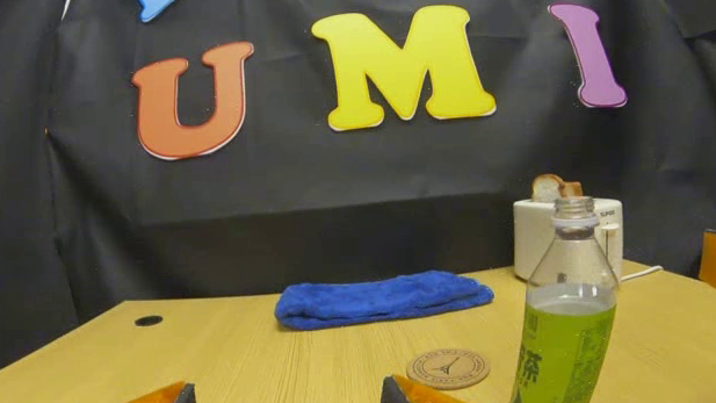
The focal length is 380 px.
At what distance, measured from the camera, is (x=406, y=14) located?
27.00 inches

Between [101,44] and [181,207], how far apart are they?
566 mm

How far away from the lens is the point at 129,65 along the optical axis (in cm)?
72.8

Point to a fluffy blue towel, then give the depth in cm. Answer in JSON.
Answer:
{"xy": [381, 297], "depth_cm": 54.3}

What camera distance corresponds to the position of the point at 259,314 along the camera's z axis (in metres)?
0.576

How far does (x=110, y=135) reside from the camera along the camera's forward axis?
70.1 cm

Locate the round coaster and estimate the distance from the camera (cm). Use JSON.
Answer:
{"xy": [448, 368], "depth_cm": 33.4}

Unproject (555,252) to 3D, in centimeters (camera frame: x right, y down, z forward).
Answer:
(11.0, 2.8, 18.2)

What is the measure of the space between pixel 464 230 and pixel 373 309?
27.1 centimetres

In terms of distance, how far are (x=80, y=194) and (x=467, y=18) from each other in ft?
3.201

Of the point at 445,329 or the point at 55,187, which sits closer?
the point at 445,329

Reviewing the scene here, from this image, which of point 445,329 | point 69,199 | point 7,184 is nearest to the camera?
point 445,329

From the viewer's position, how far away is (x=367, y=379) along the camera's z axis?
33.9 centimetres

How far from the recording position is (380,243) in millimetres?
686

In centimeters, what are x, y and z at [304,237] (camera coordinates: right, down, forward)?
(-10.0, 7.6, 68.8)

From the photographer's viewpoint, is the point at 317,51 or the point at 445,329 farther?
the point at 317,51

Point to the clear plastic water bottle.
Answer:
(565,321)

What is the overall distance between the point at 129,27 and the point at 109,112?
283 mm

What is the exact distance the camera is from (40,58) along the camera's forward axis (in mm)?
642

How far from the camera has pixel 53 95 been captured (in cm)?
67.8
